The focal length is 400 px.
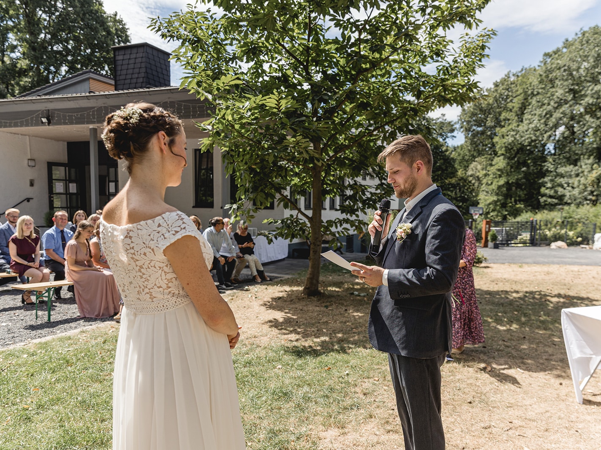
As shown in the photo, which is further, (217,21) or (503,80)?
(503,80)

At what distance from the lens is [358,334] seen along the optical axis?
6557 millimetres

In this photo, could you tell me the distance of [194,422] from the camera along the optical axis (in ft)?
6.12

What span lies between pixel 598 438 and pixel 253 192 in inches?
248

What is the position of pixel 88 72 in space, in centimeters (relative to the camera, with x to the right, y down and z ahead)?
(-1139, -818, 2135)

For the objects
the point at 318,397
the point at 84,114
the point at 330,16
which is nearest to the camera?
the point at 318,397

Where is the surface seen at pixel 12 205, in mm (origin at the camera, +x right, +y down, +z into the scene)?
(-11225, -757, 15443)

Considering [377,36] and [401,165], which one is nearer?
[401,165]

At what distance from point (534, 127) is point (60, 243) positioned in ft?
130

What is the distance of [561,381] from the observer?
4.86 meters

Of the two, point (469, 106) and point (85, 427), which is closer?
point (85, 427)

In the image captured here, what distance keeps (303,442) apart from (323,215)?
1649 cm

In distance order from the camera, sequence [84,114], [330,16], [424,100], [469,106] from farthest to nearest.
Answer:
[469,106], [84,114], [424,100], [330,16]

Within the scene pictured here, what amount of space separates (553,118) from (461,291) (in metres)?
37.1

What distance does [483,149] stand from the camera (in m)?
45.5

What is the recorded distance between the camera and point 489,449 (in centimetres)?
333

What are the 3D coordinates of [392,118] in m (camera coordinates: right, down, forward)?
(1.75, -2.03, 7.74)

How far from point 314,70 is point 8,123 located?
12287 mm

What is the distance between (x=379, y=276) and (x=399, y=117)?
6074 millimetres

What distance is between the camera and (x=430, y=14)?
7.70 m

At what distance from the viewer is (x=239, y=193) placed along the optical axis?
26.4ft

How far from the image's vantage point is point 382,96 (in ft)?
23.2

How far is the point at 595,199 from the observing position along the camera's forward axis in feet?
110
